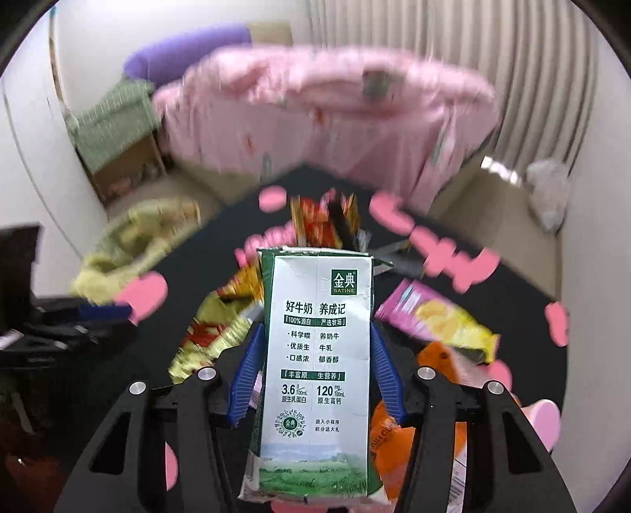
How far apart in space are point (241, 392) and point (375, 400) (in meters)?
0.137

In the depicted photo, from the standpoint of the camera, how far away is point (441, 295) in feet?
0.804

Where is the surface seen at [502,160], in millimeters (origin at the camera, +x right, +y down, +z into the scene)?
(1533, -809, 1466)

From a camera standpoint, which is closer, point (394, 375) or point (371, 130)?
point (394, 375)

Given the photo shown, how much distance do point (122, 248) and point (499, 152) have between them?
2.325m

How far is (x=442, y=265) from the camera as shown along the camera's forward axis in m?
0.273

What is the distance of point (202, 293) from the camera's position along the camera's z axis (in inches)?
9.21

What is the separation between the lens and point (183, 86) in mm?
809

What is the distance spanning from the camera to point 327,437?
0.273 ft

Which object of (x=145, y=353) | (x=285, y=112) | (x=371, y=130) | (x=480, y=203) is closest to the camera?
(x=145, y=353)

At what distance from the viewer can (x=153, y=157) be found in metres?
1.600

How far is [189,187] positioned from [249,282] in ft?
4.808

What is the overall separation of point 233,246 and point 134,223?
0.919 feet

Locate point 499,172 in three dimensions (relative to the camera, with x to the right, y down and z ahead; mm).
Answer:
(1488, -694, 1489)

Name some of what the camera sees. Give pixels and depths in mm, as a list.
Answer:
- green-and-white milk carton (319,355): 100 mm

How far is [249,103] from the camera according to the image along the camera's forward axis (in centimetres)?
56.1

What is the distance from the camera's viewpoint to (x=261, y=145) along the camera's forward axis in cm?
64.0

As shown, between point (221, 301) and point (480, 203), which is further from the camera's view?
point (480, 203)
